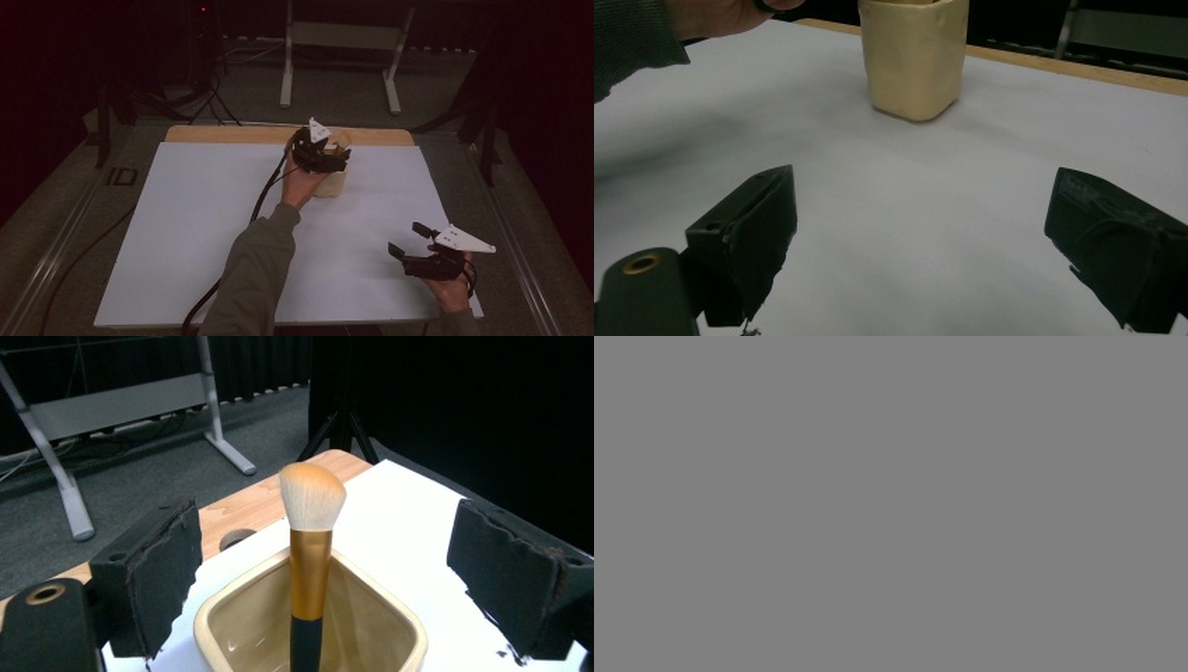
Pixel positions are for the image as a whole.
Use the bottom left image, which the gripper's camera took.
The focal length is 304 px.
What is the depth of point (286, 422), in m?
1.984
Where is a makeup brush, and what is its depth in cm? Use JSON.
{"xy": [310, 553], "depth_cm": 14.8}
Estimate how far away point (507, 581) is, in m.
0.074
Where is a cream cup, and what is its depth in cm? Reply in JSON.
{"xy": [398, 623], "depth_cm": 14.0}
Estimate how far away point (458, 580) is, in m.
0.285
